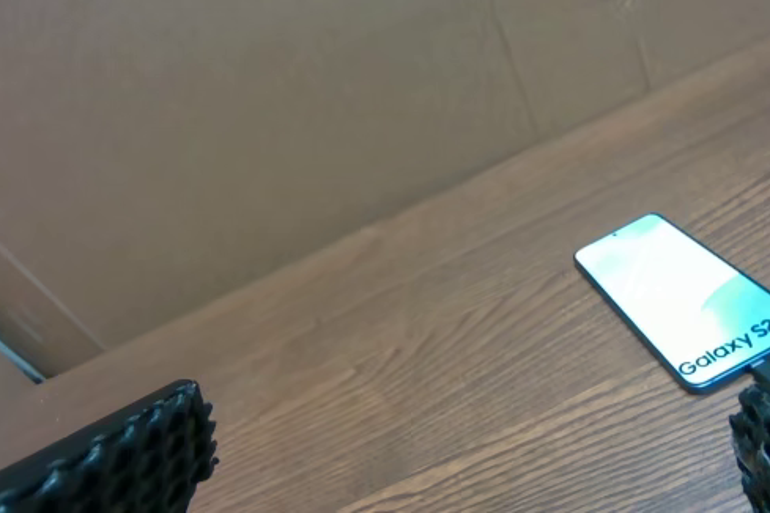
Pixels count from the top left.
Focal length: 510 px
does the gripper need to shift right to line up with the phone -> Yes
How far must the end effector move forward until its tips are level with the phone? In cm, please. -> 17.6
